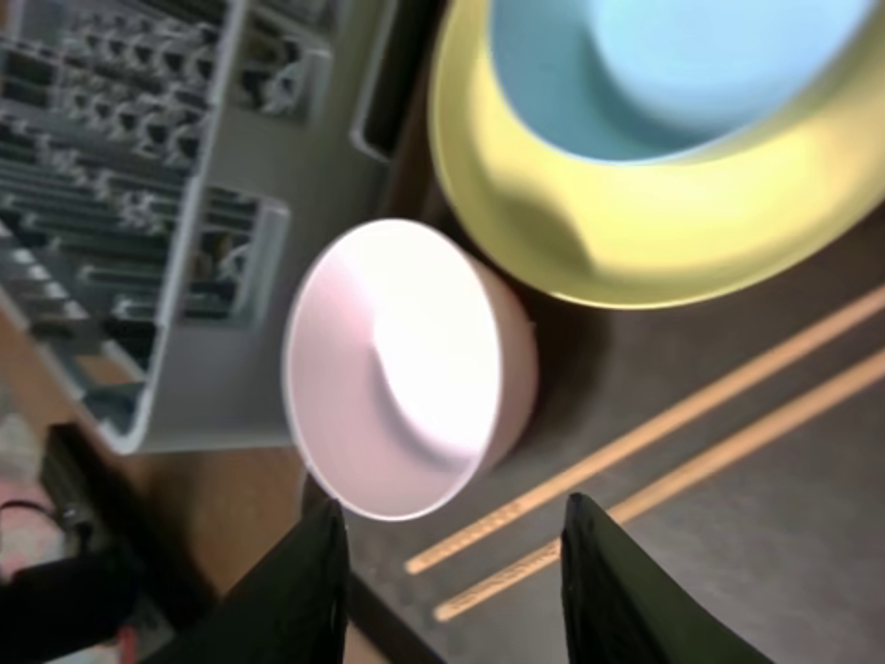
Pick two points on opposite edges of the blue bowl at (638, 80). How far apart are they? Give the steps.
Physical size ≈ 9.9 cm
Opposite edges: (500, 81), (814, 81)
Size in the image = 814 - 500 = 314 px
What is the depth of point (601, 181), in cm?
23.0
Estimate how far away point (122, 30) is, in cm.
48.6
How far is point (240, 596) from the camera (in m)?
0.064
